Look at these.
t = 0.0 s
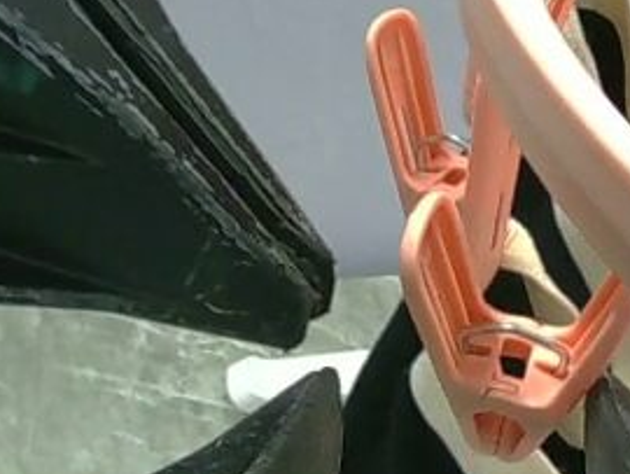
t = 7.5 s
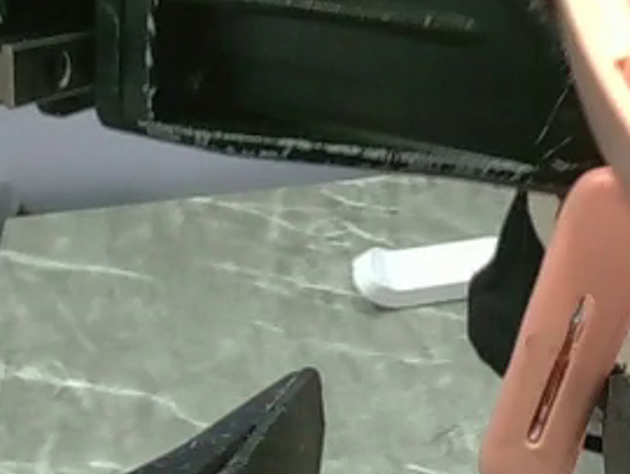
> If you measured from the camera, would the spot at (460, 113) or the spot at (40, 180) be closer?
the spot at (460, 113)
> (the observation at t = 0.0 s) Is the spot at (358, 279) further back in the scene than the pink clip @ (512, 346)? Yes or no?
yes
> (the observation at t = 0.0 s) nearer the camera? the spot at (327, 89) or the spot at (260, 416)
the spot at (260, 416)
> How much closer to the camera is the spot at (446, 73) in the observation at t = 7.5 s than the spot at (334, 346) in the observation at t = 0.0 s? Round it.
17 inches
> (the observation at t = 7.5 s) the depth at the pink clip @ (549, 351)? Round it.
5 inches
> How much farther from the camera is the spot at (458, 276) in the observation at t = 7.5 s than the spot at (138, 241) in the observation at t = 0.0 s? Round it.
16 inches
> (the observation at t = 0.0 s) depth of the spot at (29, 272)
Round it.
6 inches
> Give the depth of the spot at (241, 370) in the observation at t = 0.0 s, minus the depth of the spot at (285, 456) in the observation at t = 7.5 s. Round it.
16 inches
